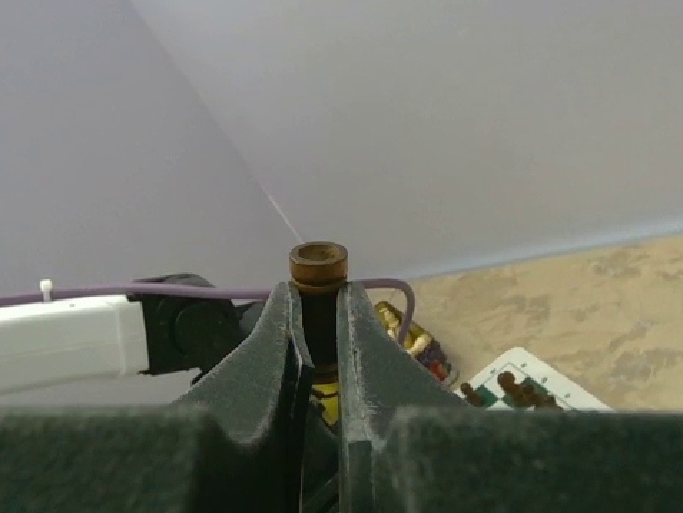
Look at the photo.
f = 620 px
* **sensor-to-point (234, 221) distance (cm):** 100.5
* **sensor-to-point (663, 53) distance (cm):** 59.6
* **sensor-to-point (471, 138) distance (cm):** 77.4
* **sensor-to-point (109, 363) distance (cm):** 40.6
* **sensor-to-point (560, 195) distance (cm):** 76.0
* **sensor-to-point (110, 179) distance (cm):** 87.9
